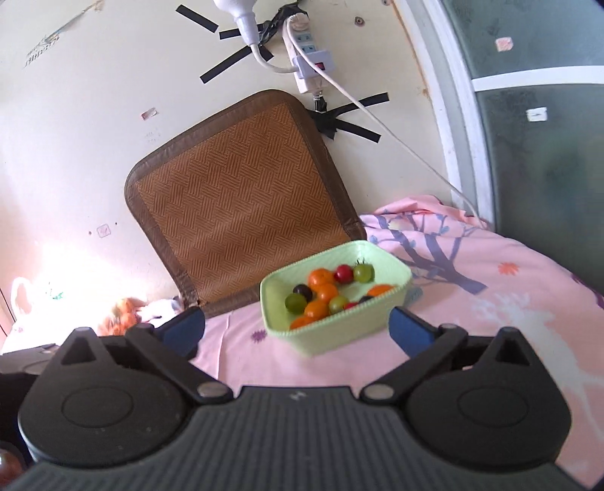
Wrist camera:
> What's the distance from my viewpoint to pixel [262, 262], in inches? No need to be exact. Return JSON.
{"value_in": 21}
> Give me the range from the camera to the brown woven mat at [234, 204]. [inches] No need to be exact. Return JSON.
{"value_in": 20}
> Need depth of pixel [88, 276] from the camera. [inches] No need to be exact. Return JSON.
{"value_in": 21}
